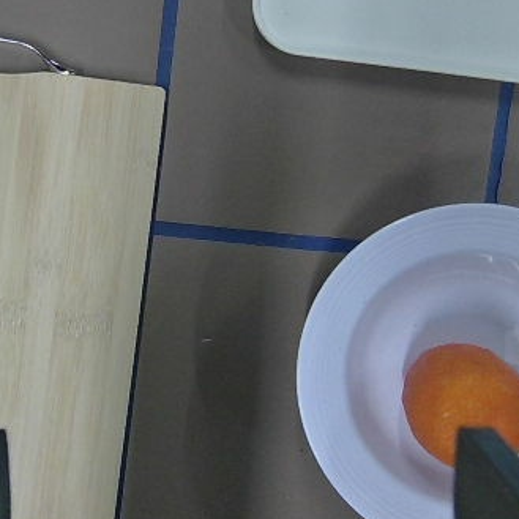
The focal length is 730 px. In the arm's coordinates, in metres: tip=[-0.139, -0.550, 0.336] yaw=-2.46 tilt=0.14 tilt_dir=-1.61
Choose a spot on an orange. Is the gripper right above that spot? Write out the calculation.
Orange: at (459, 387)
Going straight down, the gripper lands at: (145, 267)
Error right in the image ≈ 0.187 m
Error up in the image ≈ -0.072 m
Image right, in the arm's axes = (cos(yaw), sin(yaw)) = (cos(-2.46), sin(-2.46)) = (-0.777, -0.630)
Image up, in the arm's axes = (-sin(yaw), cos(yaw)) = (0.630, -0.777)
Move = error right · image right + error up · image up = 0.187 · (-0.777, -0.630) + (-0.072) · (0.630, -0.777) = (-0.191, -0.062) m
New position = tip + move = (-0.139, -0.550) + (-0.191, -0.062) = (-0.330, -0.612) m
Distance to move = √((-0.191)² + (-0.062)²) = 0.201 m
Lined up (within 0.02 m)? 0.201 ≥ 0.02, so no
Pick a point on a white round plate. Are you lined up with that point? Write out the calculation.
White round plate: at (502, 278)
Going straight down, the gripper lands at: (145, 267)
Error right in the image ≈ 0.239 m
Error up in the image ≈ -0.012 m
Image right, in the arm's axes = (cos(yaw), sin(yaw)) = (cos(-2.46), sin(-2.46)) = (-0.777, -0.630)
Image up, in the arm's axes = (-sin(yaw), cos(yaw)) = (0.630, -0.777)
Move = error right · image right + error up · image up = 0.239 · (-0.777, -0.630) + (-0.012) · (0.630, -0.777) = (-0.193, -0.141) m
New position = tip + move = (-0.139, -0.550) + (-0.193, -0.141) = (-0.332, -0.691) m
Distance to move = √((-0.193)² + (-0.141)²) = 0.239 m
Lined up (within 0.02 m)? 0.239 ≥ 0.02, so no
